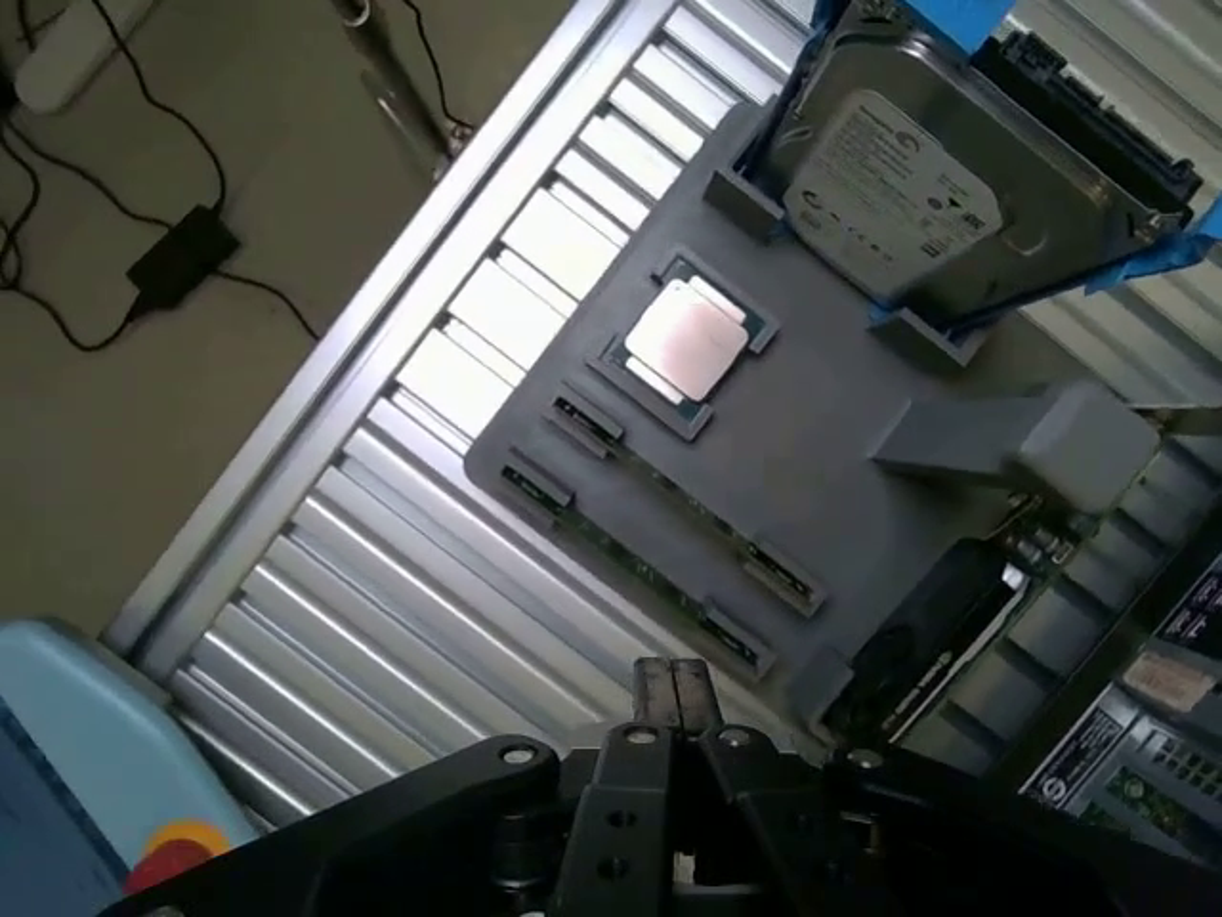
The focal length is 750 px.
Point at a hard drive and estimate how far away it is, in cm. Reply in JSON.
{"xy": [965, 186], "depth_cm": 21.5}
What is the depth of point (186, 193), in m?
1.17
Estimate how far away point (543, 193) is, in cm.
33.6
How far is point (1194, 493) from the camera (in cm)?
33.9
